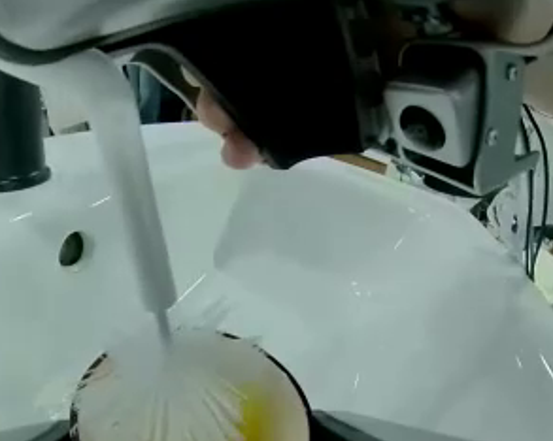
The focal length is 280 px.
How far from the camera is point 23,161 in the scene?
12.0 centimetres

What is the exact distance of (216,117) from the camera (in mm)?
94

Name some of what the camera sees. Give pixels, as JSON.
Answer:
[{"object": "brush", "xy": [129, 204]}]

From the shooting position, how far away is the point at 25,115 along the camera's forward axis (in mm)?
115

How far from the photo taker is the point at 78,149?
0.633 feet

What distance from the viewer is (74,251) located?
111 millimetres

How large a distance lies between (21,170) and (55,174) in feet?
0.091

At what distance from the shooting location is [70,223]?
0.120m

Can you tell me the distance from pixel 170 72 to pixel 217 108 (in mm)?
23

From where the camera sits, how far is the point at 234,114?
0.090 metres

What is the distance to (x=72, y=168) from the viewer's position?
0.538ft

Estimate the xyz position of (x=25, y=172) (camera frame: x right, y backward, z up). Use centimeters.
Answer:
(-13.7, -12.3, 3.5)

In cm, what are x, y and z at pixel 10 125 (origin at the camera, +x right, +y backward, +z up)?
(-13.3, -10.9, 6.0)
